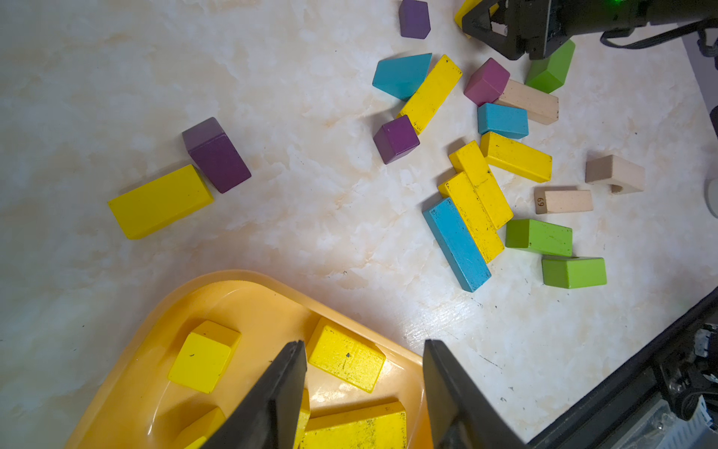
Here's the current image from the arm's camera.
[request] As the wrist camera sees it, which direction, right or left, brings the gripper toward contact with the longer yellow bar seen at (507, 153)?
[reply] Right
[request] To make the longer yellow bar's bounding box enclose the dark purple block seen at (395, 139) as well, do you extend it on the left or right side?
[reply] Left
